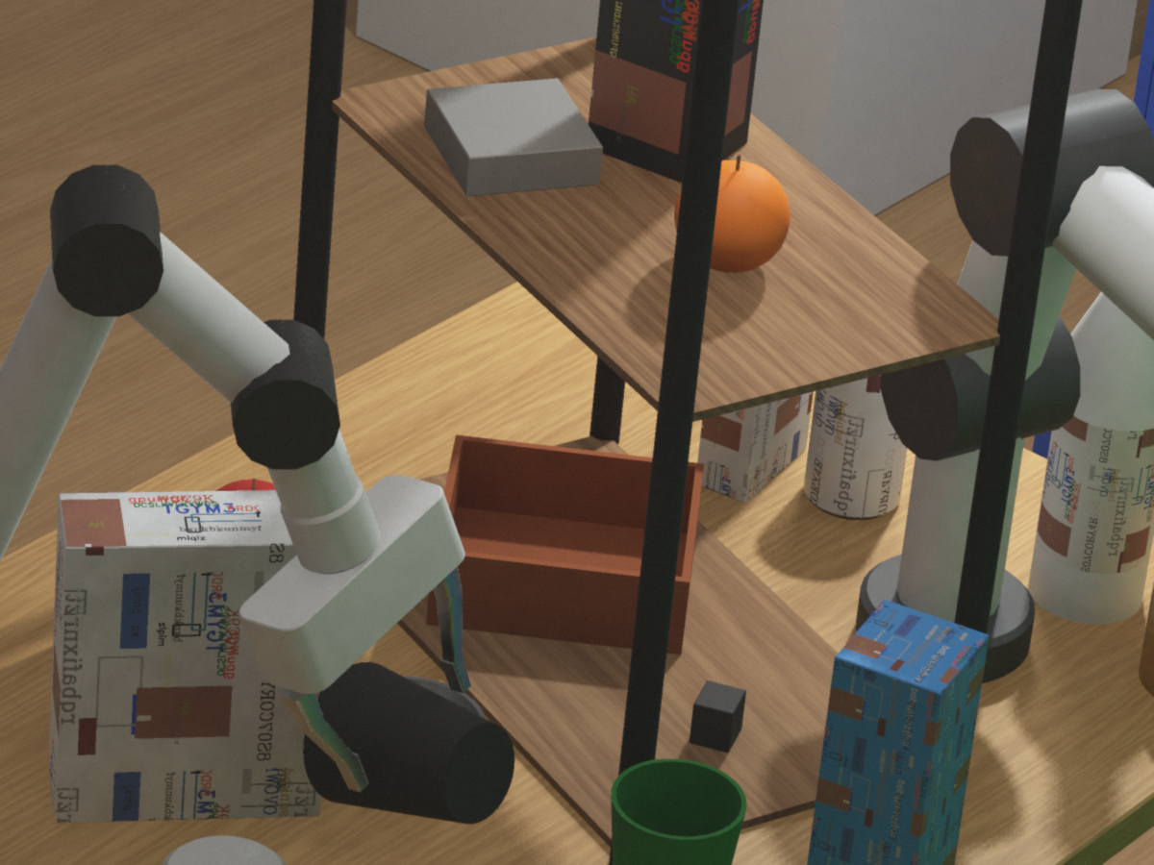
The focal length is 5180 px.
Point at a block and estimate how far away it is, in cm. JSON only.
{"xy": [717, 716], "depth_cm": 321.9}
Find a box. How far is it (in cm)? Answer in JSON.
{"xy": [513, 136], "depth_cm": 317.6}
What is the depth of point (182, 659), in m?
3.07
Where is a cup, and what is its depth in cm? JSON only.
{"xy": [411, 749], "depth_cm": 297.1}
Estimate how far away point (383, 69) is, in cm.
525.4
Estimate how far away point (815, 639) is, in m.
3.35
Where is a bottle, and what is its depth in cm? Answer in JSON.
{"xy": [1100, 479], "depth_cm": 334.1}
